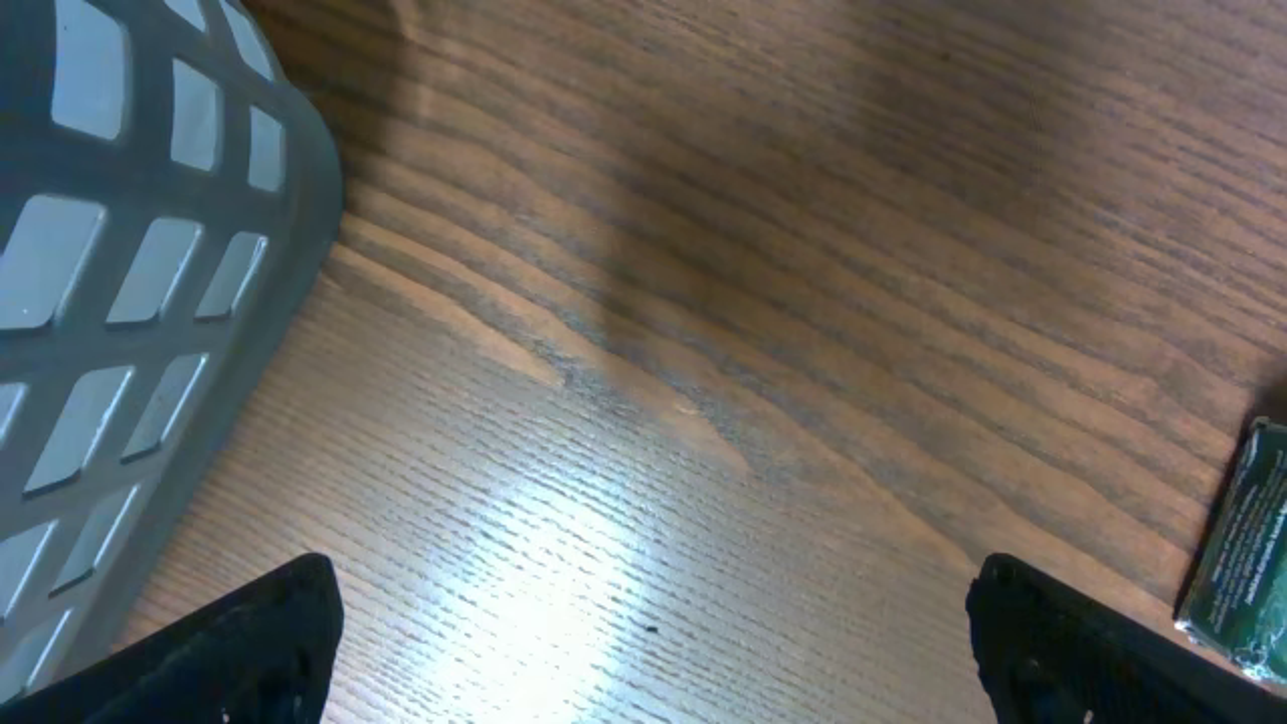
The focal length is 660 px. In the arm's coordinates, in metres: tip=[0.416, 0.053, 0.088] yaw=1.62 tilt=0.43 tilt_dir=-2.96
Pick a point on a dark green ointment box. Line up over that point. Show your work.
Dark green ointment box: pixel (1231, 620)
Going straight down, the gripper lands at: (667, 467)
Gap right in the picture: about 0.149 m
Gap up in the picture: about -0.035 m
Picture right, in the arm's axes = (cos(yaw), sin(yaw)) = (cos(1.62), sin(1.62)) = (-0.049, 0.999)
Picture up, in the arm's axes = (-sin(yaw), cos(yaw)) = (-0.999, -0.049)
Move = gap right * picture right + gap up * picture up = 0.149 * (-0.049, 0.999) + (-0.035) * (-0.999, -0.049) = (0.028, 0.151) m
New position = tip + move = (0.416, 0.053) + (0.028, 0.151) = (0.444, 0.204) m
Length of the move = sqrt(0.028^2 + 0.151^2) = 0.154 m
Lined up already (within 0.02 m)? 0.154 >= 0.02, so no
